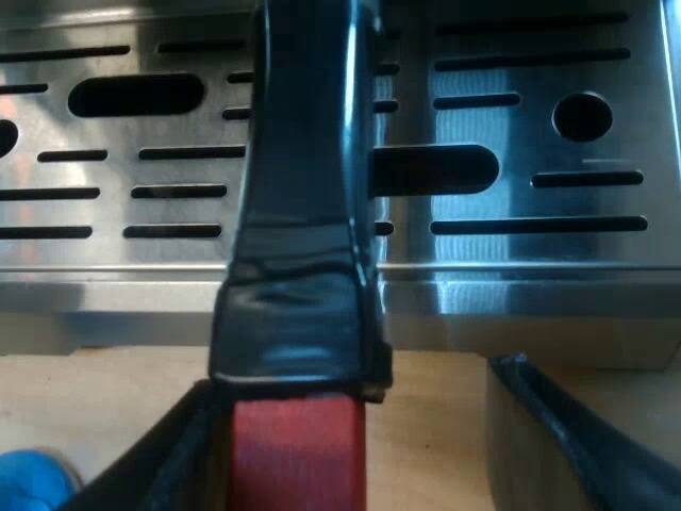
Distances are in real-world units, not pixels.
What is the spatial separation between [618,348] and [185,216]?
0.156 meters

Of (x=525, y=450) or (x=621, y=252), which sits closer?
(x=525, y=450)

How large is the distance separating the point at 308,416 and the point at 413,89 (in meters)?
0.160

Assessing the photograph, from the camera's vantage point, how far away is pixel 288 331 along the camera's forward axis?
11.1 centimetres

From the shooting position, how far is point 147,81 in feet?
0.855

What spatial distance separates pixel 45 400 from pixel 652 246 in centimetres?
24.5

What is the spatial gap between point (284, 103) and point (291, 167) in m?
0.013

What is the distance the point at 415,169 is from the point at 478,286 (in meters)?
0.051

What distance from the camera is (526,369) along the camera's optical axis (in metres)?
0.122

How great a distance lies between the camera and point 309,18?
11.9cm

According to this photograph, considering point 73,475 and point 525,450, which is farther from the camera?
point 73,475

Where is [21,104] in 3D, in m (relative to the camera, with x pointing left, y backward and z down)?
(0.132, -0.264, -0.065)

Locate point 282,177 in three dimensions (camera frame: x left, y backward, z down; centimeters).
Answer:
(1.1, -10.9, -1.5)

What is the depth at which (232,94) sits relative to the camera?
24.9 cm

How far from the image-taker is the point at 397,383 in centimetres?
25.8

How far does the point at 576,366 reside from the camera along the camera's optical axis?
0.249 m

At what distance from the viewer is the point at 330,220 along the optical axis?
10.5 centimetres

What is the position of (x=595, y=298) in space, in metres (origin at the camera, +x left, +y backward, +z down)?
(-0.076, -0.202, 0.010)

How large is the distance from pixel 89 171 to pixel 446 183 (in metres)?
0.133

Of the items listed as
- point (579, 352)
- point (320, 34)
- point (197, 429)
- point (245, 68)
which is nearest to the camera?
point (197, 429)

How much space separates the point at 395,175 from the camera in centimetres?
23.4

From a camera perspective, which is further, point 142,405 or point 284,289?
point 142,405

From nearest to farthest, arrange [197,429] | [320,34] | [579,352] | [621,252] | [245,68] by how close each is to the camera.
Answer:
[197,429] < [320,34] < [621,252] < [579,352] < [245,68]
